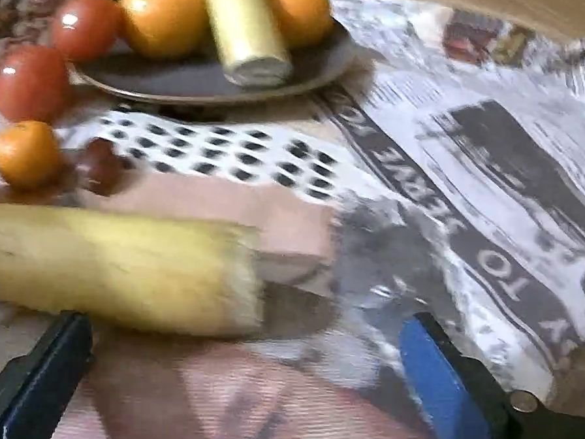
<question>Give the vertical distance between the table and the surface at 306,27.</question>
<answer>Its height is 37mm.</answer>
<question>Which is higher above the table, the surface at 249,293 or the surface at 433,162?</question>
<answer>It's the surface at 249,293.</answer>
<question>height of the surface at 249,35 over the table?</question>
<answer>It's 43mm up.</answer>
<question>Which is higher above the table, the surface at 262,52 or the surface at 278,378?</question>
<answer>The surface at 262,52 is higher.</answer>
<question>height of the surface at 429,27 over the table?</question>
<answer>Its height is 18mm.</answer>
